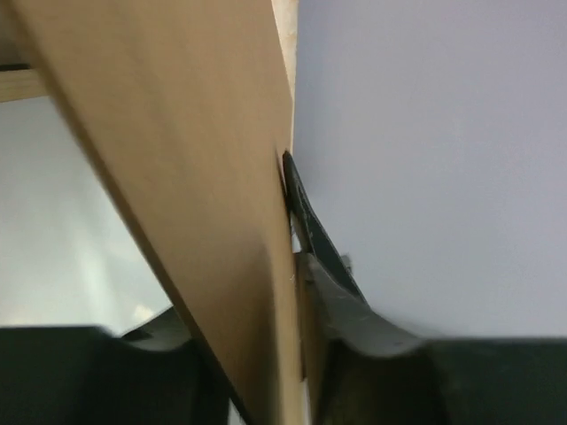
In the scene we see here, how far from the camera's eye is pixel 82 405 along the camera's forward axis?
3.0 cm

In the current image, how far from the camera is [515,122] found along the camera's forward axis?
1.953ft

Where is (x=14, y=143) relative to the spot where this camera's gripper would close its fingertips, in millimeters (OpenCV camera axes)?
(-154, -60, 70)

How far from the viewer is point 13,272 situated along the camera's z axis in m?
0.239

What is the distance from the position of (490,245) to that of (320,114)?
39.3cm

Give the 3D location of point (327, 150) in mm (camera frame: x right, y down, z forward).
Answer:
(84, -119, 744)

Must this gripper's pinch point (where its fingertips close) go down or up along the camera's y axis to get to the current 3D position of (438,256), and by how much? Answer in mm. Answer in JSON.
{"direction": "down", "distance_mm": 67}

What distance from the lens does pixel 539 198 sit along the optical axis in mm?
634

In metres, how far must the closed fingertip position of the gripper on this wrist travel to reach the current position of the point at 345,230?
0.689

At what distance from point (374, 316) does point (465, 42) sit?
1.977ft

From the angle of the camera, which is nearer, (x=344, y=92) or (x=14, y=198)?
(x=14, y=198)

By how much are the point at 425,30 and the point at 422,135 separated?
0.540 ft

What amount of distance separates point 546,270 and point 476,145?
263mm

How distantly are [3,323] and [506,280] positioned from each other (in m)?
0.772

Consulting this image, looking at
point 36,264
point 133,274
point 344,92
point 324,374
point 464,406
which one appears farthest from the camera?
point 344,92

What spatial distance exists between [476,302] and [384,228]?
9.18 inches

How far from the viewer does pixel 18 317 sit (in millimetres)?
249

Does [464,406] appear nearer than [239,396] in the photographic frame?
Yes

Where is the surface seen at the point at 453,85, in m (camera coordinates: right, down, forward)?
(0.264, -0.198, 0.602)

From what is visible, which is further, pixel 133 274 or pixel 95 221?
pixel 133 274

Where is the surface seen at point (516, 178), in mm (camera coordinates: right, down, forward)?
(380, -56, 635)

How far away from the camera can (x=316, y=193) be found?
2.625 feet

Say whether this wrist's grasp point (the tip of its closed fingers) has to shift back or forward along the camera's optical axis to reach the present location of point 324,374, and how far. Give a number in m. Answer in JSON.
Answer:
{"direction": "back", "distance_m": 0.073}

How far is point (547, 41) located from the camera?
53.0 centimetres

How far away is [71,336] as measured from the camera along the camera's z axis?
33 millimetres

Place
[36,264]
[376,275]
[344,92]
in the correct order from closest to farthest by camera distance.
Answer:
1. [36,264]
2. [344,92]
3. [376,275]

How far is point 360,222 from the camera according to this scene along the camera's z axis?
31.46 inches
